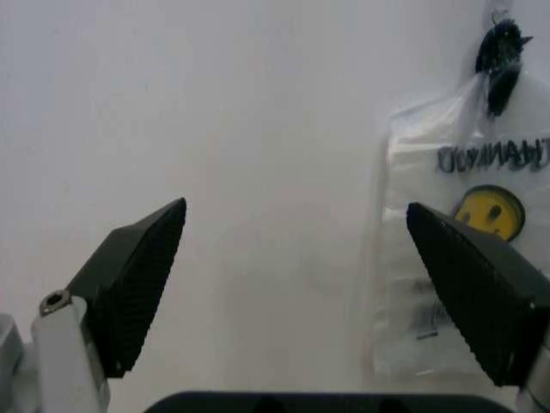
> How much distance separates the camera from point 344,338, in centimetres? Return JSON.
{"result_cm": 50.0}
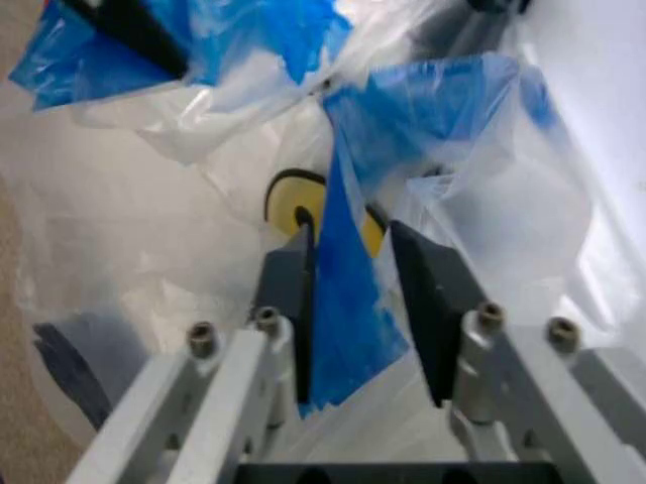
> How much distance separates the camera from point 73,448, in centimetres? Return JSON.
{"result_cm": 47.7}
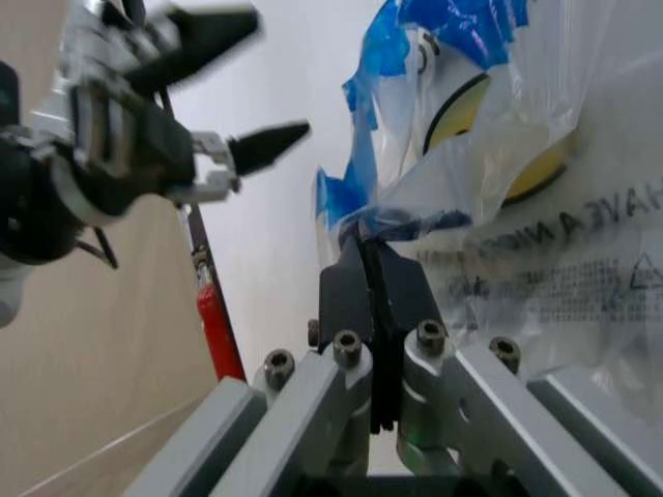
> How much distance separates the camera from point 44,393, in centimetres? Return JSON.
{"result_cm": 170.7}
